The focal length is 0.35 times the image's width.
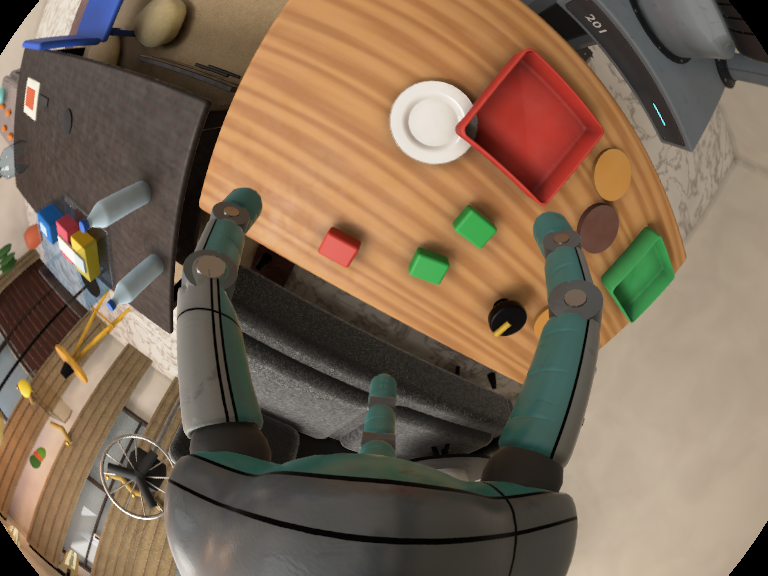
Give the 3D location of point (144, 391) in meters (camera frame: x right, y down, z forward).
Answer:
(-2.760, 1.193, 2.087)

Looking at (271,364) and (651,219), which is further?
(271,364)

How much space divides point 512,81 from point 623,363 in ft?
6.276

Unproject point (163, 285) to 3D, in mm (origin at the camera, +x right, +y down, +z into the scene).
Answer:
(-895, -10, 844)

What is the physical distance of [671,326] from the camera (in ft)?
3.291

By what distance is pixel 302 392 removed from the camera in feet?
3.836

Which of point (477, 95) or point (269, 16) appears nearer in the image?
point (477, 95)

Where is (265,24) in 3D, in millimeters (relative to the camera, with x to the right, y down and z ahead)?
(-512, -1138, 687)

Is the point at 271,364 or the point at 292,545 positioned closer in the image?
the point at 292,545

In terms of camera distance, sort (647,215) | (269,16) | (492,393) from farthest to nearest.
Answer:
(492,393)
(269,16)
(647,215)

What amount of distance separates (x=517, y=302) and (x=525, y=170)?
20.8cm

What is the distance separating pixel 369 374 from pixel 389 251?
0.894 m

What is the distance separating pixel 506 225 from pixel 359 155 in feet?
0.762

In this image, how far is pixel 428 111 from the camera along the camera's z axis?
0.283m

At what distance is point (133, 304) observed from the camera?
0.935m

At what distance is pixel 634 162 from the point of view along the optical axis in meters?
0.271

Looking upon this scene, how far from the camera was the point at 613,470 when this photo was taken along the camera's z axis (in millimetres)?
926

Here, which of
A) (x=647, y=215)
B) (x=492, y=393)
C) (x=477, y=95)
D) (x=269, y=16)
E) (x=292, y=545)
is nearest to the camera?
(x=292, y=545)

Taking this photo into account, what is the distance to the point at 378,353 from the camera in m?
1.288

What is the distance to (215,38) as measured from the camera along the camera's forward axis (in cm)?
69.2

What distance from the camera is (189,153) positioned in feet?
1.845

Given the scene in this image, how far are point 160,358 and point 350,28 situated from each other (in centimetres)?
329.6

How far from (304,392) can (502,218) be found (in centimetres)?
113.9
